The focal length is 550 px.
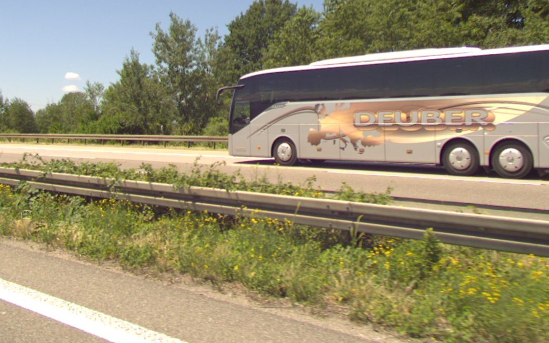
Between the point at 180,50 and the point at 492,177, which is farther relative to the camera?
the point at 180,50

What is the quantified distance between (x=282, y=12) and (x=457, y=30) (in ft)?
117

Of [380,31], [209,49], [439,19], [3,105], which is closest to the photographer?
[439,19]

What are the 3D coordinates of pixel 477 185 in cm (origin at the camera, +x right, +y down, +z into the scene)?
(490, 28, 1396)

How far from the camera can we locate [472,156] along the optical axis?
16.0 metres

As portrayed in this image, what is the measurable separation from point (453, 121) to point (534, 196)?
14.8ft

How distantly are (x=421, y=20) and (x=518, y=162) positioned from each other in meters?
17.3

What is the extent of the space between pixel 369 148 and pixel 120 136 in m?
28.3

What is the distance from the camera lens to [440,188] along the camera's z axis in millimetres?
13147

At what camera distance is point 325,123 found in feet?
61.1

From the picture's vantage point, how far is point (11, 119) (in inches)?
2136

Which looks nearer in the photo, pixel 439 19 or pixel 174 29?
pixel 439 19

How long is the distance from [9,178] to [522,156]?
12.6 m

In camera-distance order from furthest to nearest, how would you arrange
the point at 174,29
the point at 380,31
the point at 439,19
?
the point at 174,29 → the point at 380,31 → the point at 439,19

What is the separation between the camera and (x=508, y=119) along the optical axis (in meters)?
15.3

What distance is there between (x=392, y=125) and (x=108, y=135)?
29.1 metres

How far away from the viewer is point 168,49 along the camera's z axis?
39.7m

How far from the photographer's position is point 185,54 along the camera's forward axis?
132 feet

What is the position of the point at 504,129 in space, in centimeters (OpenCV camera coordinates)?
(617, -114, 1541)

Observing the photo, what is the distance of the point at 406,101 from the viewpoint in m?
16.9

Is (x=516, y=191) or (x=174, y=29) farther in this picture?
(x=174, y=29)

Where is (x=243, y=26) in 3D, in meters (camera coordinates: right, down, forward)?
(-3.75, -16.87, 65.07)

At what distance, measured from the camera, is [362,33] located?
103 feet
